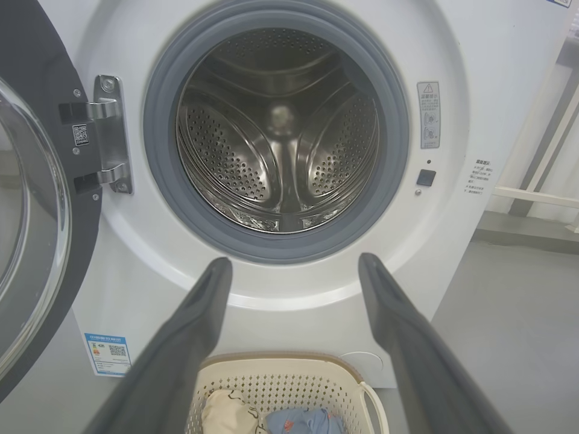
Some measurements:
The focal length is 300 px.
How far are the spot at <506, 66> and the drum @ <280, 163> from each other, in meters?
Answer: The distance is about 0.473 meters.
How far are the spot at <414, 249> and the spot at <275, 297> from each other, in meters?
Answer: The distance is about 0.229 meters.
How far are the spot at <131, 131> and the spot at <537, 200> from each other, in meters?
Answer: The distance is about 1.725 meters.
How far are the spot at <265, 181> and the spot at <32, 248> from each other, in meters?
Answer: The distance is about 0.509 meters.
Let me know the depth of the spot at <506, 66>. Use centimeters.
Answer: It's 33.0 centimeters away.
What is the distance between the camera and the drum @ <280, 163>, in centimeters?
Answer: Maybe 71.6 centimeters.
